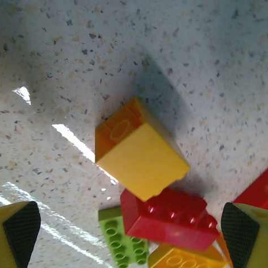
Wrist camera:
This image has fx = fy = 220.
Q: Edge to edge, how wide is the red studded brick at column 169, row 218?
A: 1.4 inches
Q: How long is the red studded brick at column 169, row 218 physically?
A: 2.5 inches
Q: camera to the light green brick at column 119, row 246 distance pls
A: 6.5 inches
